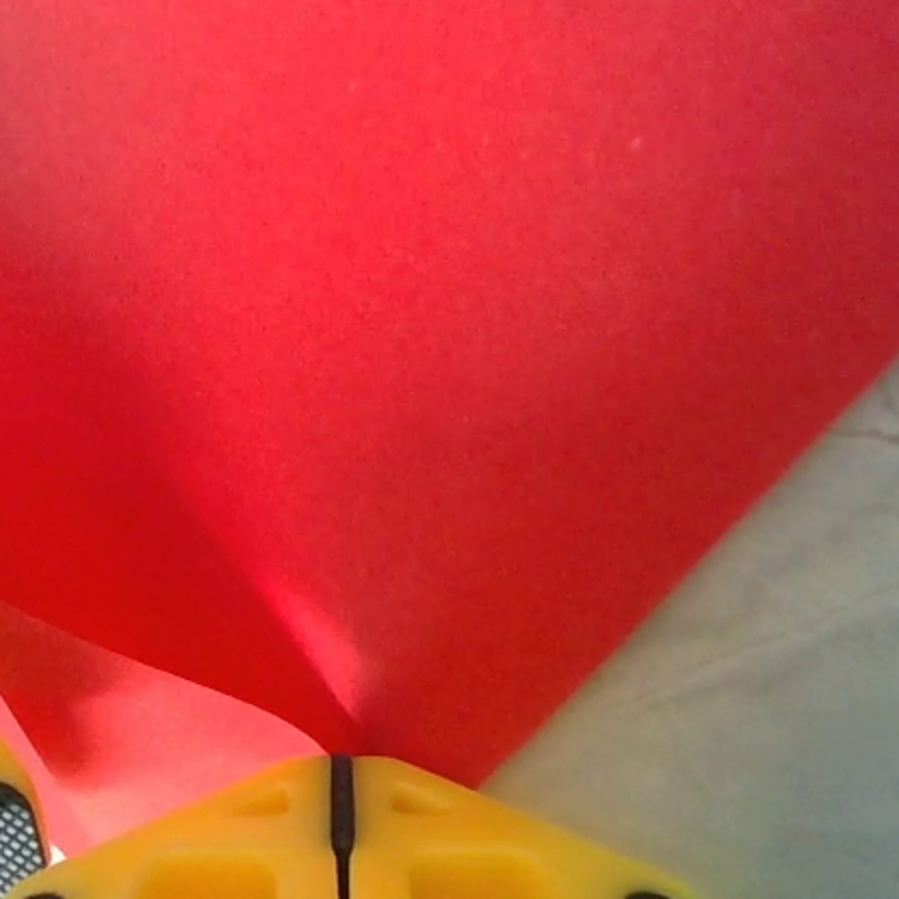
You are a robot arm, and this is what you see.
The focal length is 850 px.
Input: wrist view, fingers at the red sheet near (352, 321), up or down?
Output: Up.
